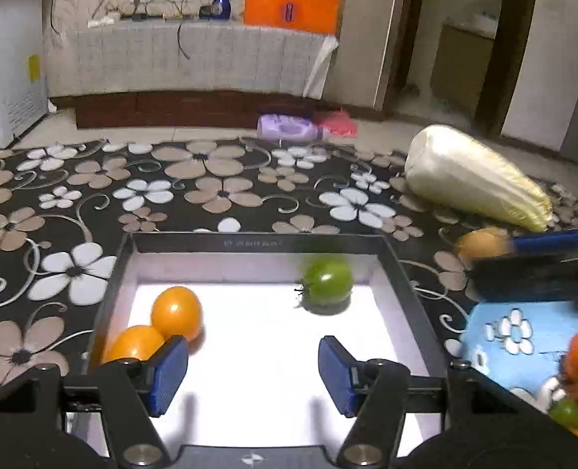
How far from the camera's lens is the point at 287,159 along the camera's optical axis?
441mm

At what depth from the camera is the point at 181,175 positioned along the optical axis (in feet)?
1.240

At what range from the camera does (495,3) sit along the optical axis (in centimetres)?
271.1

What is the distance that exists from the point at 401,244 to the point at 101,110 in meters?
1.666

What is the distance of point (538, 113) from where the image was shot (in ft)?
7.617

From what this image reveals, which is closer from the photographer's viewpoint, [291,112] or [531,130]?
[291,112]

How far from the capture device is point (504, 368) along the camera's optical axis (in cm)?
21.9

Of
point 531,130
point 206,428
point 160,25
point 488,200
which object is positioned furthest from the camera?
point 531,130

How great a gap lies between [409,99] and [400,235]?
2.938 meters

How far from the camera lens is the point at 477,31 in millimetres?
2483

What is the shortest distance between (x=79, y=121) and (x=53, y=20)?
0.692 m

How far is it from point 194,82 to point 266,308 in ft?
5.051

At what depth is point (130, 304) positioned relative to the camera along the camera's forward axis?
21.9 centimetres

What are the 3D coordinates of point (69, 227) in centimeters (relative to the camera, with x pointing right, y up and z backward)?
(-18.8, 0.8, -28.2)

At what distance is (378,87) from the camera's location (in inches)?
81.92

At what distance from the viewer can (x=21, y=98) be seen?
1.387 meters

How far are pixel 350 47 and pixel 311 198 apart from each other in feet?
6.142

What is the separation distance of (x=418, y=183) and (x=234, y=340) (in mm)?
267

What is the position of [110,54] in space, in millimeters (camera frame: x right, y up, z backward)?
(-761, 814, -1371)

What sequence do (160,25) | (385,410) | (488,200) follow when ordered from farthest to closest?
(160,25)
(488,200)
(385,410)

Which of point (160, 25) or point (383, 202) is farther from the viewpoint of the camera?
point (160, 25)

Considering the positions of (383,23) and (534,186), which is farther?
(383,23)

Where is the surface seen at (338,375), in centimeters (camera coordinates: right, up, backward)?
(1.6, -4.4, -11.1)
